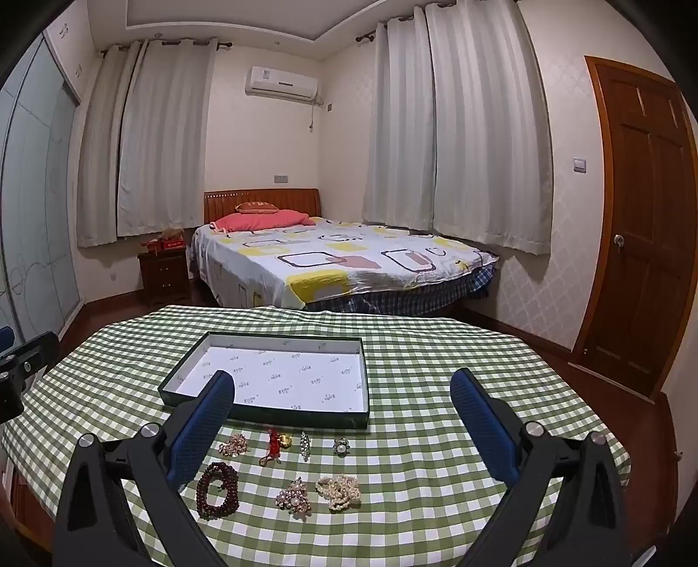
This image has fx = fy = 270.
how far away is the surface at (490, 504) from the camera in this shot
a: 0.20 meters b: 0.02 meters c: 0.10 meters d: 0.05 meters
a: 0.20 meters
The surface at (469, 303) — depth?
a: 1.79 meters b: 3.79 meters
a: 1.79 meters
Check whether the distance from the camera to the surface at (185, 258) exceeds 4.4 meters.
a: No b: Yes
a: No
Tell me if the surface at (566, 332) is beyond 0.7 meters from the camera.
a: Yes b: No
a: Yes
Distance of the surface at (282, 165) from the lens?
a: 1.31 meters b: 0.63 meters c: 2.73 meters
c: 2.73 meters
in the picture how much farther away the surface at (150, 250) is than the surface at (517, 290)
a: 0.36 meters b: 0.24 meters c: 0.52 meters
a: 0.36 meters
Determine the distance from the surface at (282, 165) to the surface at (469, 303).
a: 9.08 meters b: 4.69 meters c: 2.43 meters d: 1.25 meters
c: 2.43 meters
What is the distance between the surface at (490, 504) and the surface at (150, 250), measured point to point?
a: 26.77 meters b: 5.53 meters c: 2.52 meters d: 12.17 meters
c: 2.52 meters
